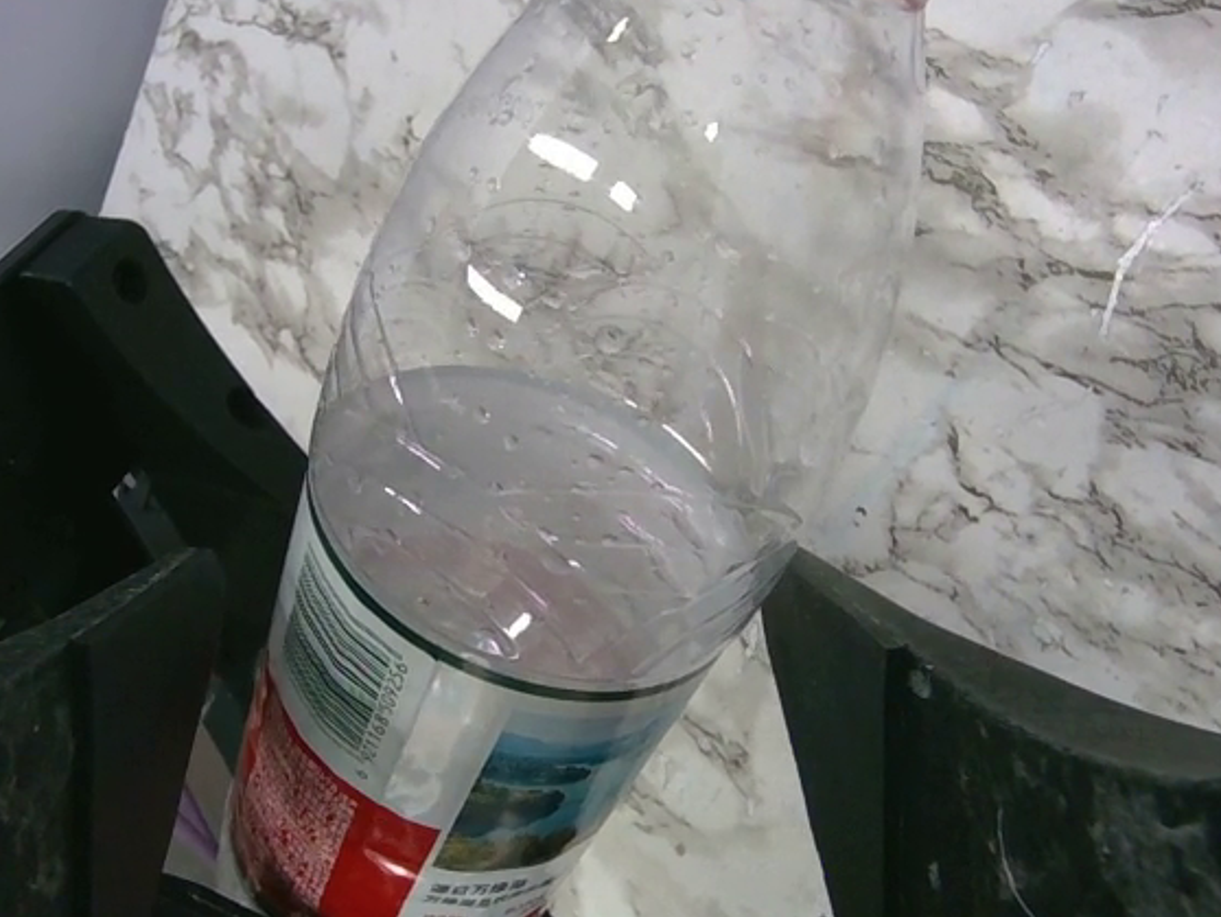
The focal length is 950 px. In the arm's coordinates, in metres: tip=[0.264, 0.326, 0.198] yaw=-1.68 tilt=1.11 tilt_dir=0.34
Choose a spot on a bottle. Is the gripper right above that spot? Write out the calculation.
Bottle: at (403, 784)
Where the gripper would land: (486, 563)
Offset right in the image ≈ 0.007 m, after correcting for the viewing angle (in raw pixels, the point is left of the landing spot)
Offset up in the image ≈ -0.028 m
Image right, in the arm's axes = (cos(yaw), sin(yaw)) = (cos(-1.68), sin(-1.68)) = (-0.109, -0.994)
Image up, in the arm's axes = (-sin(yaw), cos(yaw)) = (0.994, -0.109)
Move = offset right × image right + offset up × image up = 0.007 × (-0.109, -0.994) + (-0.028) × (0.994, -0.109) = (-0.029, -0.004) m
Target = tip + move = (0.264, 0.326) + (-0.029, -0.004) = (0.235, 0.322) m
Length of the move = √((-0.029)² + (-0.004)²) = 0.029 m
Lined up (within 0.02 m)? 0.029 ≥ 0.02, so no
